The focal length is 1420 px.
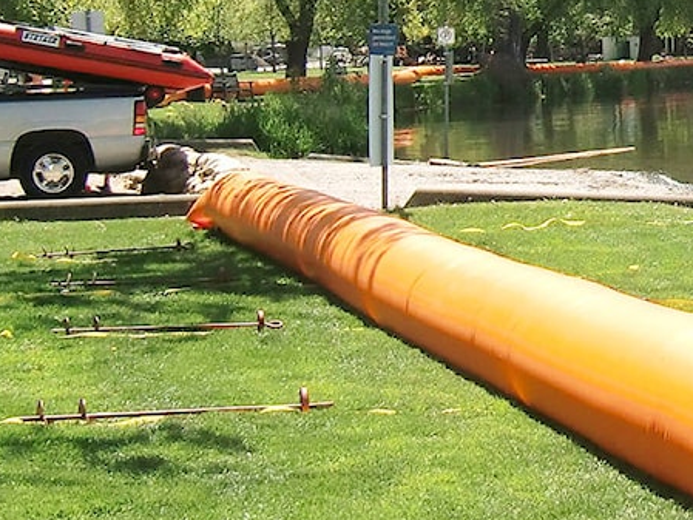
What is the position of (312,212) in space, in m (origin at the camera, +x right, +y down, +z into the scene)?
(-0.26, -0.36, 10.77)

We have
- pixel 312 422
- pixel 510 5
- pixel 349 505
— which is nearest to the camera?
pixel 349 505

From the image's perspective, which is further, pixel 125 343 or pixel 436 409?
pixel 125 343

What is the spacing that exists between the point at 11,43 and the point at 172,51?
6.91 ft

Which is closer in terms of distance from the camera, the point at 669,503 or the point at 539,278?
the point at 669,503

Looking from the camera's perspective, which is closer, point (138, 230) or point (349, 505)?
point (349, 505)

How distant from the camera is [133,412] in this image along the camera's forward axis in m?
6.71

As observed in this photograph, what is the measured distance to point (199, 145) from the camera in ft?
79.0

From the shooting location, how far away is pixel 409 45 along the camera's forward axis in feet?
242

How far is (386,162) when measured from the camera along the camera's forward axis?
1437 centimetres

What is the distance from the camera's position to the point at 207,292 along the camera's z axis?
1024cm

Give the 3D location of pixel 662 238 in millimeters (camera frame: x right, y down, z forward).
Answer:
(2681, -183, 11986)

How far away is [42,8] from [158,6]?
2450 mm

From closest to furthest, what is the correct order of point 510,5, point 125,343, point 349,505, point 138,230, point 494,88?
point 349,505
point 125,343
point 138,230
point 510,5
point 494,88

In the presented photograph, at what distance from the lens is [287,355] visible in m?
8.02

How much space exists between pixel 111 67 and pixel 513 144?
59.7ft

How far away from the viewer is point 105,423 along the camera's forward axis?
6.52 m

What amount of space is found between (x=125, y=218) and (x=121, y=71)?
3.44m

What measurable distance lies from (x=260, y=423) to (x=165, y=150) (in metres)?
13.3

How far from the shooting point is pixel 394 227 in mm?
9607

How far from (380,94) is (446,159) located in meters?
15.4

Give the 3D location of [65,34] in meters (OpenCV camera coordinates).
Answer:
(-3.53, -2.83, 17.87)

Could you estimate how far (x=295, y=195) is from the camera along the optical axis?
11.6 m
